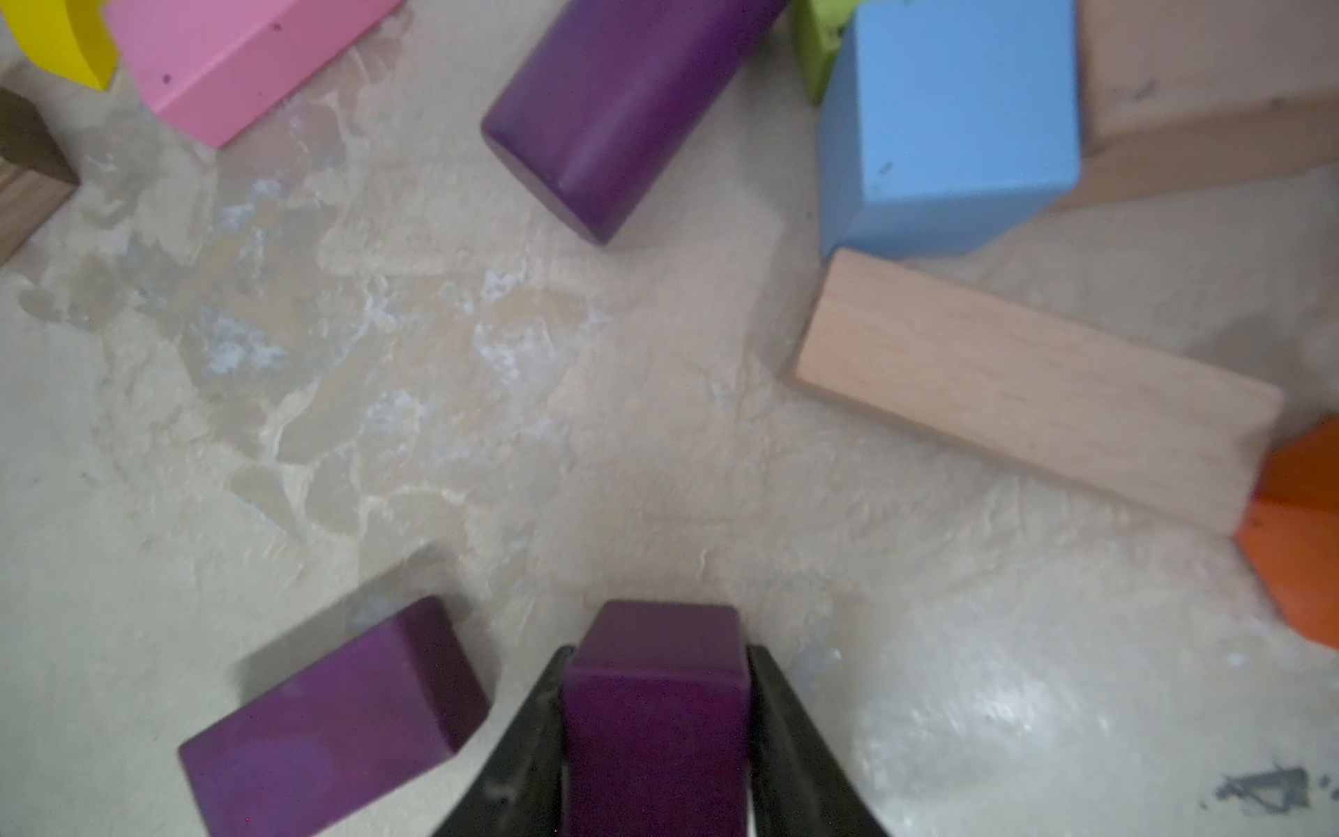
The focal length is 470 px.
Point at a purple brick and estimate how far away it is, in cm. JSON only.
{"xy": [383, 707], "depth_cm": 9.5}
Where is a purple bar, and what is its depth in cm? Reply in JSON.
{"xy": [593, 117], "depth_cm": 8.0}
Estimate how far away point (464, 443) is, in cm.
11.0
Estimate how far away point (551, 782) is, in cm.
7.5
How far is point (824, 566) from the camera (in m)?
0.100
